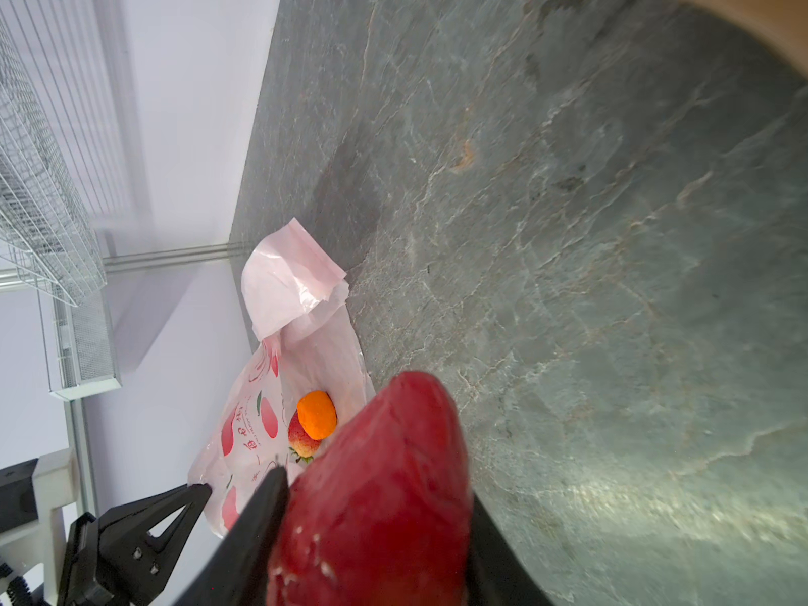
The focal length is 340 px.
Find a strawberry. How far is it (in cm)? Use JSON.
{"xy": [302, 445], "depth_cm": 46.0}
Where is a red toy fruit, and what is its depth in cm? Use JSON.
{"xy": [373, 539], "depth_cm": 6.7}
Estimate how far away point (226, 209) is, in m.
0.806
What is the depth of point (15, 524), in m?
0.214
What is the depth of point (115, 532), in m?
0.268
